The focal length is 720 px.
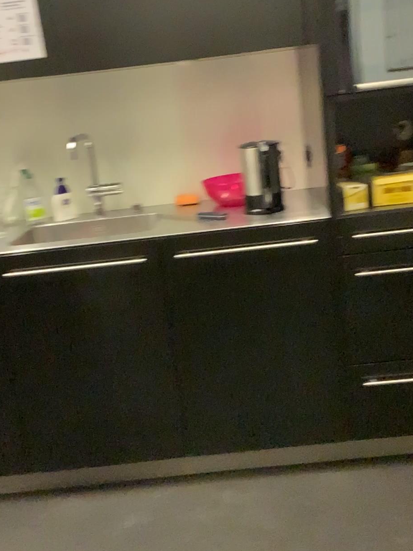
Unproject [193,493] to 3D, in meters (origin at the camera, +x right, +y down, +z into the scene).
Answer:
(-0.04, 0.74, 2.49)

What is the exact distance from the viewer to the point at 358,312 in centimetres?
236

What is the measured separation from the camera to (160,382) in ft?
7.99

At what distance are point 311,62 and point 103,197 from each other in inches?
38.9

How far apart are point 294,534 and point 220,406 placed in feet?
1.57

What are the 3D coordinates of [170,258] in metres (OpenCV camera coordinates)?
(-0.12, -0.06, 2.31)

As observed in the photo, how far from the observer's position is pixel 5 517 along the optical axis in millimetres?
2463

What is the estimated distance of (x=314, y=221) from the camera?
7.51ft

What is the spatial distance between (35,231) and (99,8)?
2.58ft

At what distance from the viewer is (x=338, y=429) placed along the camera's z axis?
2.49 meters

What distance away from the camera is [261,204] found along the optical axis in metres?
2.40

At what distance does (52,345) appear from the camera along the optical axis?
241cm

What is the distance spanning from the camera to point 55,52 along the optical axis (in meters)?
2.41

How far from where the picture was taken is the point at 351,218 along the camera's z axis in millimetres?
2285

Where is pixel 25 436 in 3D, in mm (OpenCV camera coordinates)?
(-620, 551, 2500)

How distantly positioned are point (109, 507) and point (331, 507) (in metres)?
0.74

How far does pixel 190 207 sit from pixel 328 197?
0.63 m

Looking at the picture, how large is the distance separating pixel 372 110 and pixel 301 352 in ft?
3.19
